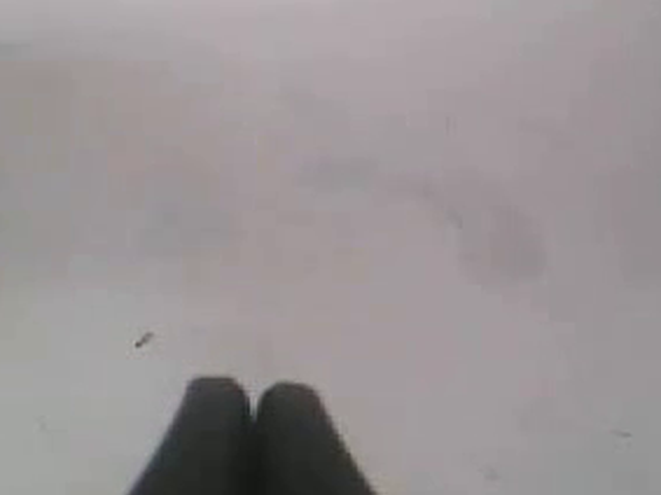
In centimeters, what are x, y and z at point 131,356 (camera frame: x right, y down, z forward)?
(-6.0, 3.3, 34.9)

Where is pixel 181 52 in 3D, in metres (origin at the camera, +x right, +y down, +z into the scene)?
(-0.064, -0.084, 0.488)

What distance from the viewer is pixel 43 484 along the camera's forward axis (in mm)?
311

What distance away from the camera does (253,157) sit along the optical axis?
43.1cm

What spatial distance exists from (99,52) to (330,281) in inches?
6.81

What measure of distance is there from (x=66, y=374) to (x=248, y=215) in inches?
3.68

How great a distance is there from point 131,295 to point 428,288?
96 millimetres

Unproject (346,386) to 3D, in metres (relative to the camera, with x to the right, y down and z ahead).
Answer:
(0.005, 0.041, 0.344)

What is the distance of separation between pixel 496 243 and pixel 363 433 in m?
0.098

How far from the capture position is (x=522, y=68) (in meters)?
0.489

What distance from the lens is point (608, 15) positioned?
528 mm

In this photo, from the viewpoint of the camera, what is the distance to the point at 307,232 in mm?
397

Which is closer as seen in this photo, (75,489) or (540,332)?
(75,489)

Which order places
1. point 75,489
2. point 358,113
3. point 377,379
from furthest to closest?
point 358,113, point 377,379, point 75,489

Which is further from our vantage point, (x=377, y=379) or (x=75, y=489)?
(x=377, y=379)

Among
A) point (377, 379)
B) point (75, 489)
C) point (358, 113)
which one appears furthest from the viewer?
point (358, 113)

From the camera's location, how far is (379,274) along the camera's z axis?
38.4 cm

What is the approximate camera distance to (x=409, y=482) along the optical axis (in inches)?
12.57

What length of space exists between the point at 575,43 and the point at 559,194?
0.373 feet

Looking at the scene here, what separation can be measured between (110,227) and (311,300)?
7.7 centimetres

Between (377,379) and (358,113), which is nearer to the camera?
(377,379)

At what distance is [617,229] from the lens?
409 millimetres

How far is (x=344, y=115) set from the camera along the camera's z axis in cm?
45.6
